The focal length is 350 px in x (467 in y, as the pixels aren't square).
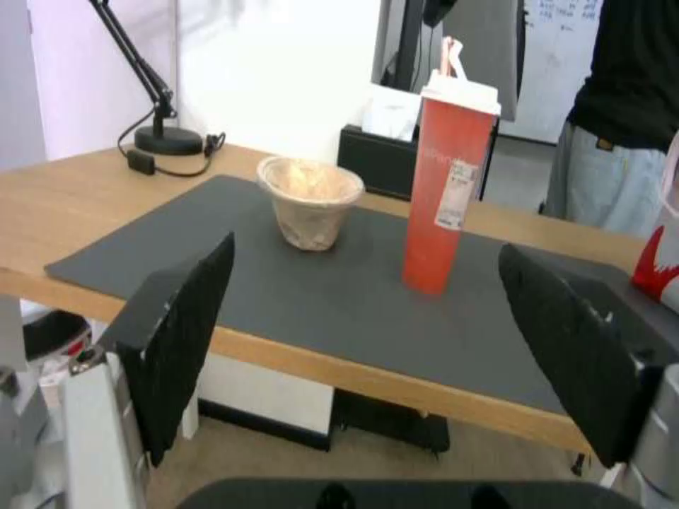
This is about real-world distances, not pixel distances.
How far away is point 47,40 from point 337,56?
2.607 feet

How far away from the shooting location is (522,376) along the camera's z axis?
0.32m

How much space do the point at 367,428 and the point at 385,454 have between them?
0.318 ft

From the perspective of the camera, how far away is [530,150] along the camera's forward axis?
290.2cm

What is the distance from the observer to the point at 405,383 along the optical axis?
29.9 cm

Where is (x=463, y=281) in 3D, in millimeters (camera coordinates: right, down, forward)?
(173, 25, 471)

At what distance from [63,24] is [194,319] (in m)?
1.18

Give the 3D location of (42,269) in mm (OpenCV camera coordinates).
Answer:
(-295, 10, 341)

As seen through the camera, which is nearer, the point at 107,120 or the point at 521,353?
the point at 521,353

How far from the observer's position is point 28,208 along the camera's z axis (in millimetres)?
440

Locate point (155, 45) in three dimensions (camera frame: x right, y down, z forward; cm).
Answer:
(-47.6, -41.5, 89.8)

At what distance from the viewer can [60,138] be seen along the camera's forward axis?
3.291 ft

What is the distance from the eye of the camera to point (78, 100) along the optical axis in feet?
3.17

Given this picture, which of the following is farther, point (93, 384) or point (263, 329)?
point (263, 329)

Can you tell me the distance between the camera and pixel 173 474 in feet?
3.55

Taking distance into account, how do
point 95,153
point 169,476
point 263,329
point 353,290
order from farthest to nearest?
point 169,476, point 95,153, point 353,290, point 263,329

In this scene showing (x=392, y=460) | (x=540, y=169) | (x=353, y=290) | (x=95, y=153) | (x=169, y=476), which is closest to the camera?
(x=353, y=290)

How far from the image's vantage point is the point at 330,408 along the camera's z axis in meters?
1.21

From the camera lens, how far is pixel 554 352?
98mm

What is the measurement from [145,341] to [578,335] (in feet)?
0.34

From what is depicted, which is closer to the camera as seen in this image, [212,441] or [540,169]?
[212,441]

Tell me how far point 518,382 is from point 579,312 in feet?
0.87

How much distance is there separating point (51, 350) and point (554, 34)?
10.607ft
